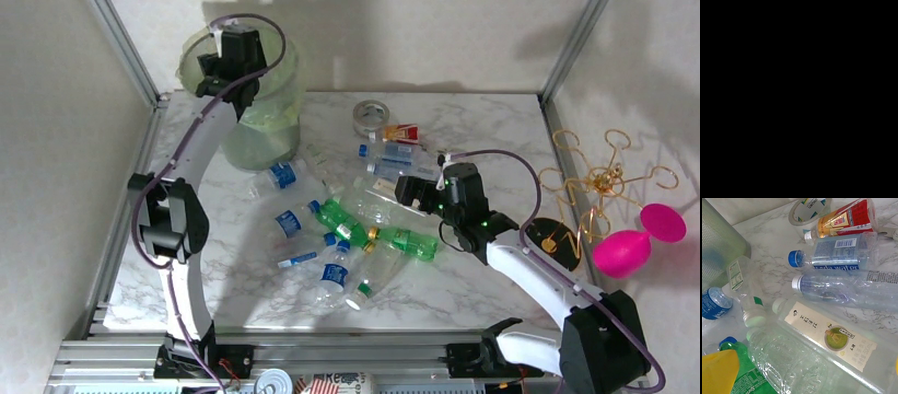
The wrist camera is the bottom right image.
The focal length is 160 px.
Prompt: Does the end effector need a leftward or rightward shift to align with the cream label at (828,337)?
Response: To grasp the cream label at (828,337), the jaws have to slide right.

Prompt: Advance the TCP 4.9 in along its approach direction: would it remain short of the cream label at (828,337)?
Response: No

